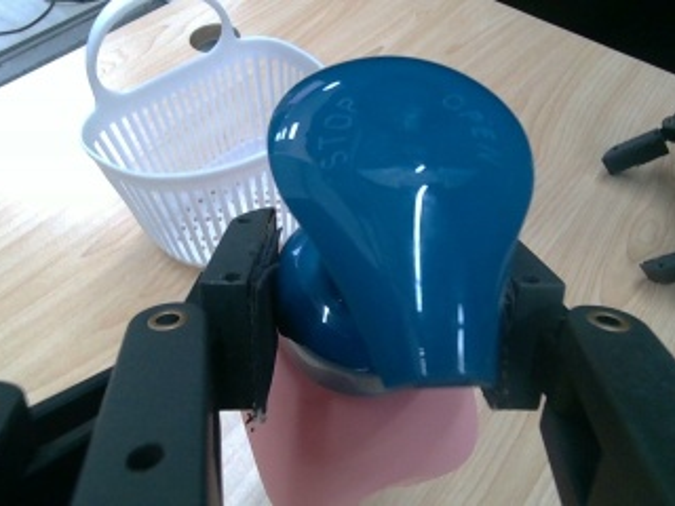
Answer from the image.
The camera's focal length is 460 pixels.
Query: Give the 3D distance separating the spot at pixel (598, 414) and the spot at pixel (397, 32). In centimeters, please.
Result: 46.5 cm
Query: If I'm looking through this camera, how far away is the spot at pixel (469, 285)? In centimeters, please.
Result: 7.4 cm
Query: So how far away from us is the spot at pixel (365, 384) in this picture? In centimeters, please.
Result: 9.1 cm
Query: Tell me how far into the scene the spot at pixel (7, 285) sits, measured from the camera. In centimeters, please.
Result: 29.4 cm
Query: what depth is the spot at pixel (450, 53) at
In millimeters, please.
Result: 439 mm
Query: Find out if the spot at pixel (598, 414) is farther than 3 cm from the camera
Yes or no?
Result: yes
